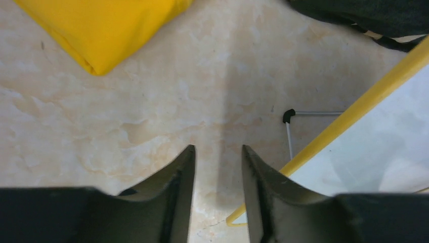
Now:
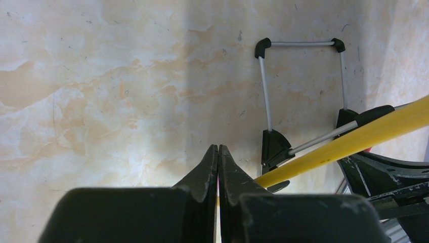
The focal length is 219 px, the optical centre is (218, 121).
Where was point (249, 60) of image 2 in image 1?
[278, 125]
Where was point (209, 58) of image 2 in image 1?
[249, 123]
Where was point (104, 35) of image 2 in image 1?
[187, 106]
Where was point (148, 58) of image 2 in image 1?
[210, 121]
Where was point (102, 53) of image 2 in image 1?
[184, 117]
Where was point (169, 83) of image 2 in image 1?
[221, 138]
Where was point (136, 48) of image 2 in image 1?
[204, 114]
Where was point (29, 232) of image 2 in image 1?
hidden
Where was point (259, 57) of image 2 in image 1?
[286, 123]
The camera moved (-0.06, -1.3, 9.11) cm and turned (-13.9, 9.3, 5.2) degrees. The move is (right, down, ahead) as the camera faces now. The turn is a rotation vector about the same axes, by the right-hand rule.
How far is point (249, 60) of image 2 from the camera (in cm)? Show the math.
In image 1: (278, 125)
Lens distortion: small
Corrected for the turn = (278, 125) rotated by (13.9, -9.3, -5.2) degrees = (240, 68)
Shift in x = 240 - 249 = -9 px, too small to triangulate
Depth ≈ 23.9 cm
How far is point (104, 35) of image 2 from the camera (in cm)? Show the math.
In image 1: (187, 106)
Lens distortion: small
Corrected for the turn = (187, 106) rotated by (13.9, -9.3, -5.2) degrees = (143, 54)
Shift in x = 143 - 104 = 39 px
Pixels from centre = 143 - 218 = -75 px
Depth = (focal length * move right - pixels from centre * move ahead) / shift = (219 * (-0.06) - (-75) * 9.11) / 39 = (-13.14 - (-683.25)) / 39 = 670.11 / 39 = 17.2 cm
